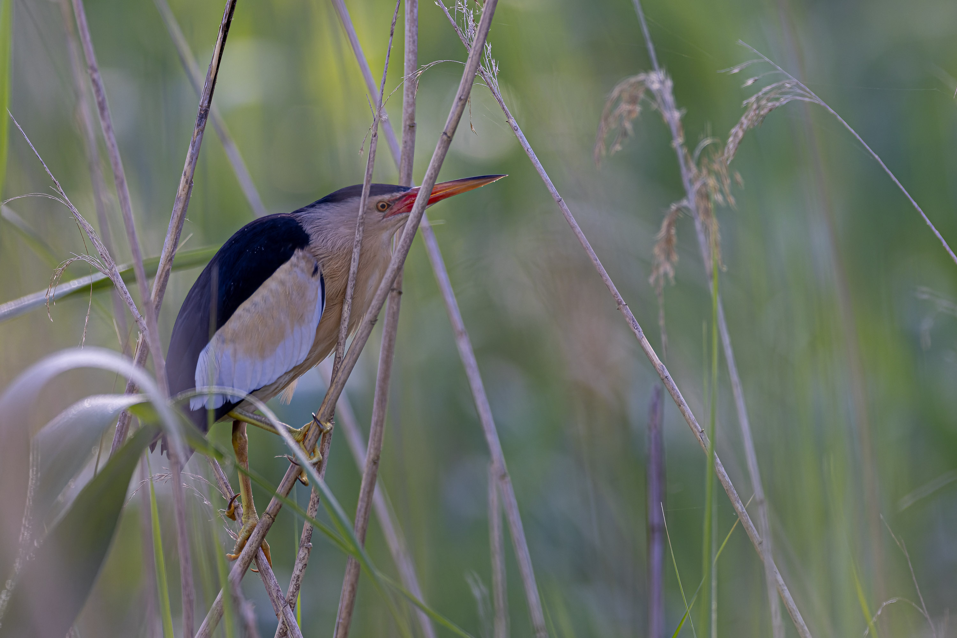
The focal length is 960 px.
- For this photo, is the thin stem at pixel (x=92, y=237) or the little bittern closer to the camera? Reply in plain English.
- For the thin stem at pixel (x=92, y=237) versus the little bittern, closer to the camera is the thin stem.
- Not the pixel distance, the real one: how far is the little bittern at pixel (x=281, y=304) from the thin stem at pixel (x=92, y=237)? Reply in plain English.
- From the little bittern at pixel (x=281, y=304) to the thin stem at pixel (x=92, y=237) it is 6 inches.
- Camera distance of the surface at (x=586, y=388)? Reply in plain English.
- The range from the camera to the surface at (x=586, y=388) is 32 inches.
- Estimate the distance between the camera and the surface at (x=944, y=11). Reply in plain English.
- The surface at (x=944, y=11) lies at roughly 35 inches from the camera.
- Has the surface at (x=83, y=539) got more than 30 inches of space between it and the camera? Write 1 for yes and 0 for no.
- 0
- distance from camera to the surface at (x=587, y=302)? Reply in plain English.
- From the lens, the surface at (x=587, y=302) is about 33 inches away.
